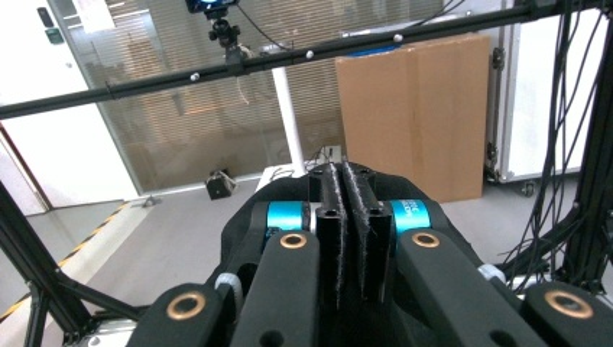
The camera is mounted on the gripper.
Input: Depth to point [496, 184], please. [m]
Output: About 1.93 metres.
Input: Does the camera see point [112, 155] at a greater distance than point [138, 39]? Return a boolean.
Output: True
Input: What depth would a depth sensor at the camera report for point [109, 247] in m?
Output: About 2.13 metres.
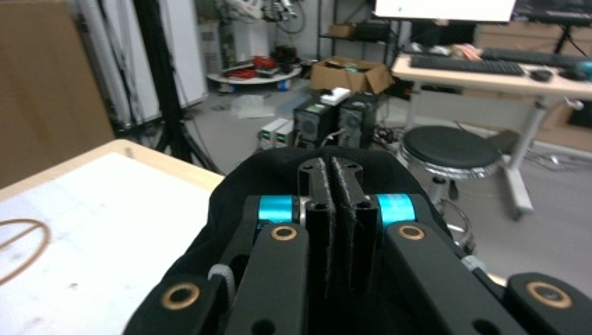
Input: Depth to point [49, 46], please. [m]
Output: About 1.62 metres.
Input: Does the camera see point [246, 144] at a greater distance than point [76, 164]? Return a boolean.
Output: True
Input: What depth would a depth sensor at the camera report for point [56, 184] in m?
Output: About 0.60 metres.
